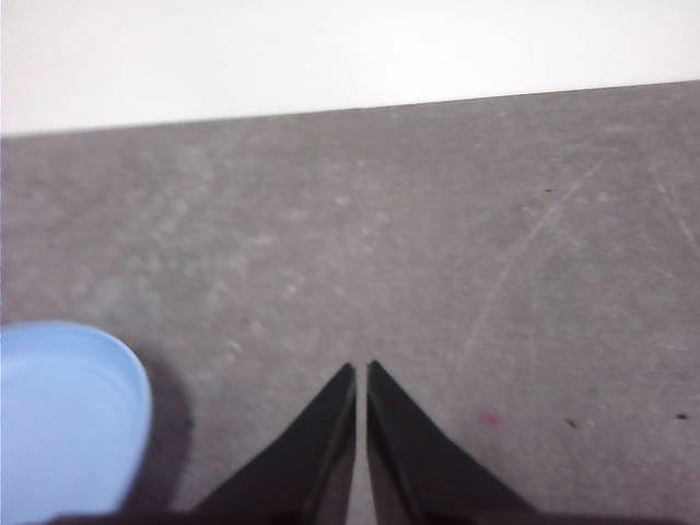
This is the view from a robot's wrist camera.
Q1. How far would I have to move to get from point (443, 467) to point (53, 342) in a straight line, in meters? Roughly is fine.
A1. 0.30 m

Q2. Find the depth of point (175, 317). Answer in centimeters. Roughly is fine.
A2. 34 cm

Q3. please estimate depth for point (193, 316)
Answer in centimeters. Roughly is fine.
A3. 34 cm

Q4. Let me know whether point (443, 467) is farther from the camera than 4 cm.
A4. yes

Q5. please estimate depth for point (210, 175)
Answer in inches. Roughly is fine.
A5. 21 in

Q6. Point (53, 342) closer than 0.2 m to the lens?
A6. no

